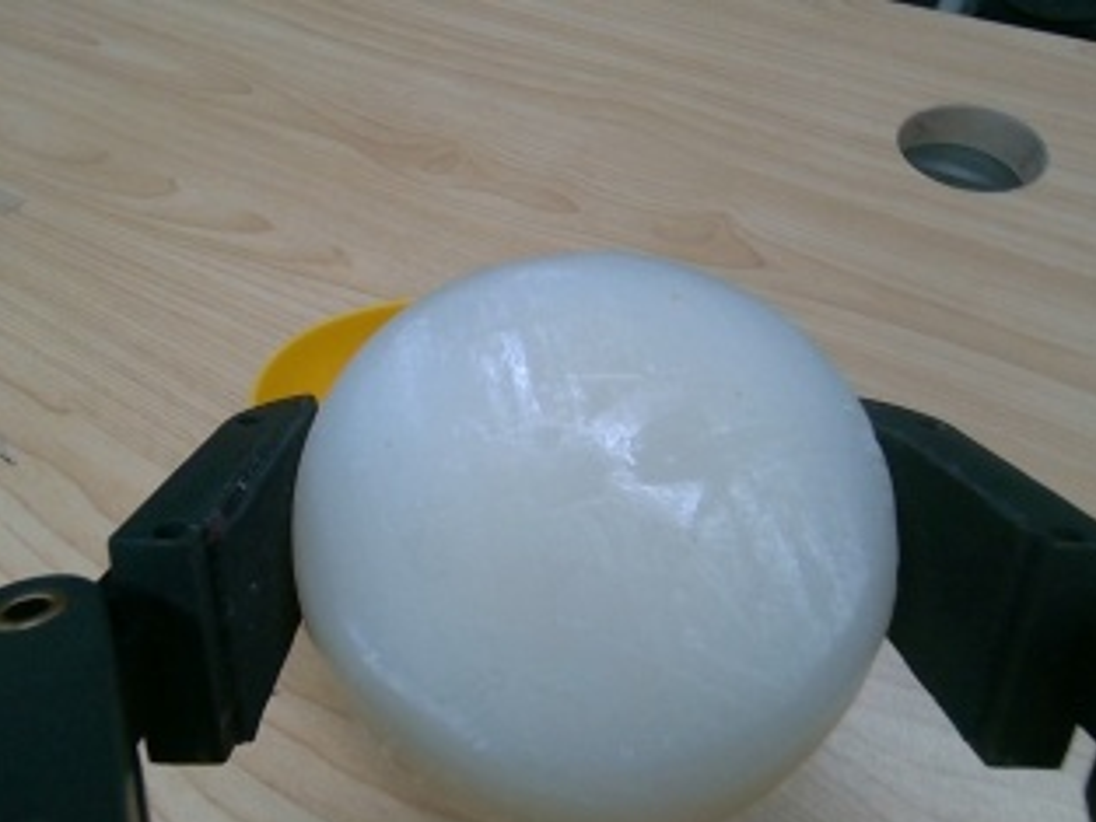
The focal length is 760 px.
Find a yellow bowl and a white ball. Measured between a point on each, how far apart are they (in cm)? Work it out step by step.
Yellow bowl: pixel (299, 372), depth ≈ 17.2 cm
White ball: pixel (593, 519), depth ≈ 7.3 cm
Gap in the image plane ≈ 5.9 cm
Depth gap = 17.2 − 7.3 = 9.9 cm
Straight-line distance = √(gap in the image plane² + depth gap²) = √(5.9² + 9.9²) = 11.5 cm
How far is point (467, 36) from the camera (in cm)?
34.0
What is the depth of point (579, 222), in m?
0.267
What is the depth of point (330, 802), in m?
0.169
